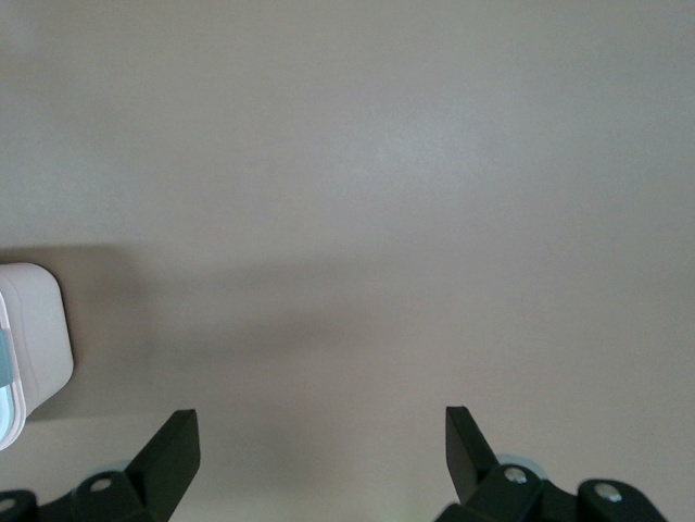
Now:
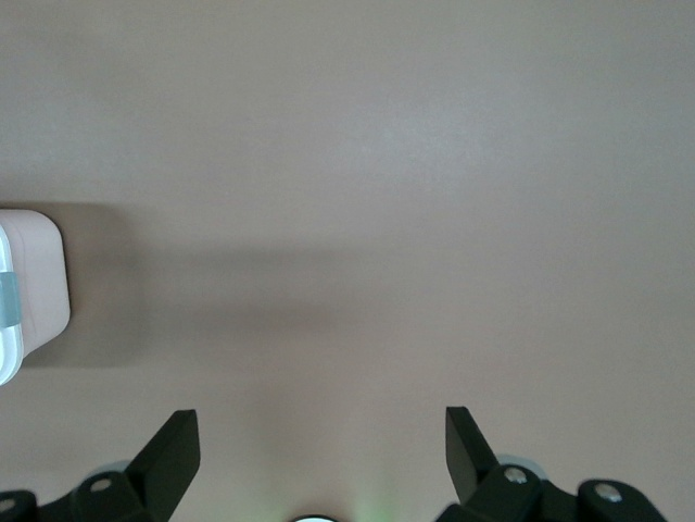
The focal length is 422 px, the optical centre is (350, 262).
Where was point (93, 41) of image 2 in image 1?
[78, 88]
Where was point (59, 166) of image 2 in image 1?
[51, 216]
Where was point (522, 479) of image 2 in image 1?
on the gripper
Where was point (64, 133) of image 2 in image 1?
[55, 181]
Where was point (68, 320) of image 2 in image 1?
[73, 370]
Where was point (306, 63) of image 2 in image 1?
[292, 89]
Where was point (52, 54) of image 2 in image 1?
[38, 105]
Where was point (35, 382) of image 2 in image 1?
[42, 437]
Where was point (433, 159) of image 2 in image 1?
[430, 173]
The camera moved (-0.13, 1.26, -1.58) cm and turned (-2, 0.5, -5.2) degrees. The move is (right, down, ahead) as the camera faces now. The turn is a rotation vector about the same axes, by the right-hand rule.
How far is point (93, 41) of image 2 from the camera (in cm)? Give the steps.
In image 1: (78, 88)
Lens distortion: small
Without the rotation = (78, 88) rotated by (2, -0.5, 5.2) degrees = (86, 45)
Disparity in x = 86 − 93 = -7 px, too small to triangulate
Estimated depth ≈ 57.2 cm
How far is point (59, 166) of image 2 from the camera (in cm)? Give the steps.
In image 1: (51, 216)
Lens distortion: small
Without the rotation = (51, 216) rotated by (2, -0.5, 5.2) degrees = (50, 173)
Disparity in x = 50 − 59 = -9 px, too small to triangulate
Estimated depth ≈ 60.4 cm
